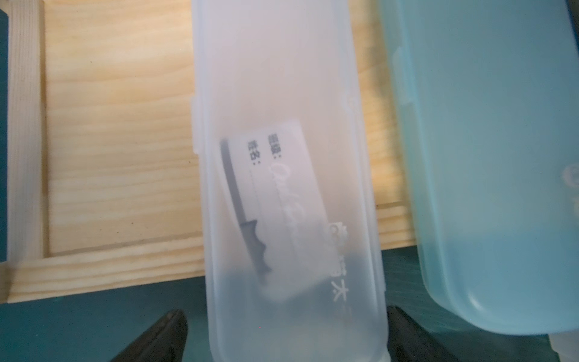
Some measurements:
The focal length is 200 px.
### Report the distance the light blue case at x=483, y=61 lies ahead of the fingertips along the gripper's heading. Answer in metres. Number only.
0.042

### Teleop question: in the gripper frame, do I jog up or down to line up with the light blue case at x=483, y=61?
up

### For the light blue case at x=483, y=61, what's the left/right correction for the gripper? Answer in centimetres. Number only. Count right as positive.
+8.7

